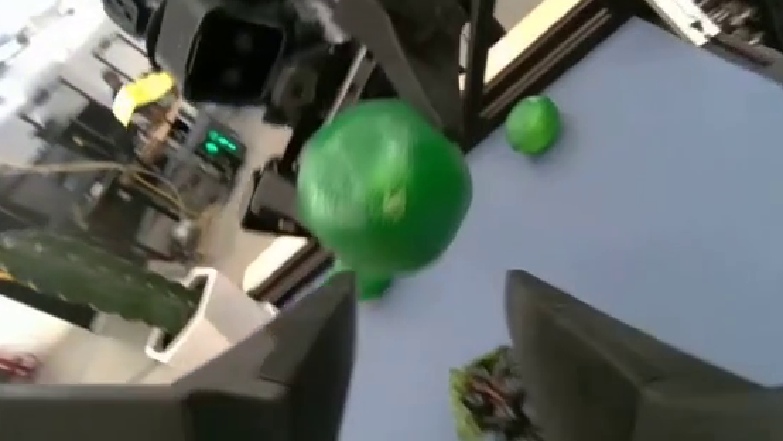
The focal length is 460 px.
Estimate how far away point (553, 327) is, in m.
0.078
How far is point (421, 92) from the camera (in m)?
0.173
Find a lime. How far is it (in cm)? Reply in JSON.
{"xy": [534, 119], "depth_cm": 46.6}
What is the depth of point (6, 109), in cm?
413.7
